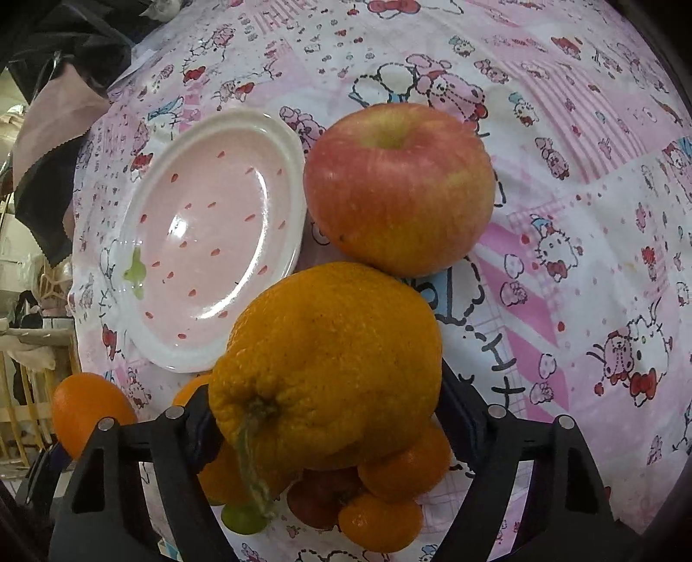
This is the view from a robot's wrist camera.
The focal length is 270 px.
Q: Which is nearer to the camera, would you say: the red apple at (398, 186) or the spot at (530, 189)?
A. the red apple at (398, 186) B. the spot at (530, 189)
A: A
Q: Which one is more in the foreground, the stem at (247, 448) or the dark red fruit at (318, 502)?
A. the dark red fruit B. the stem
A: B
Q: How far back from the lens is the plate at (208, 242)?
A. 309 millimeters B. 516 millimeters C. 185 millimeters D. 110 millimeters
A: C
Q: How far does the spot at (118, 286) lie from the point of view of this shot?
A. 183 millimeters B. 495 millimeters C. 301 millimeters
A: A
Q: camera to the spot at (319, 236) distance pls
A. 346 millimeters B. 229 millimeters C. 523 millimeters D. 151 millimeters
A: D
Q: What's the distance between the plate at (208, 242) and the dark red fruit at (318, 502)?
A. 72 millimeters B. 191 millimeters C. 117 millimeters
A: B
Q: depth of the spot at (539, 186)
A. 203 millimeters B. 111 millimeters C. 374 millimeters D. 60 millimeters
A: B
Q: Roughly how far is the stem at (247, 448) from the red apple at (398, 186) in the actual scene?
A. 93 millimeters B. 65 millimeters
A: A
